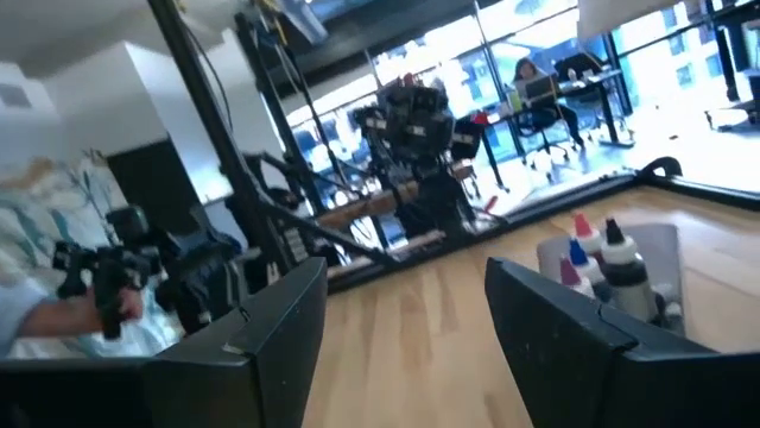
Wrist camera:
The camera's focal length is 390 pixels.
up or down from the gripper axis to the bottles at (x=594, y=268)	down
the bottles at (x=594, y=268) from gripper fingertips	29 cm
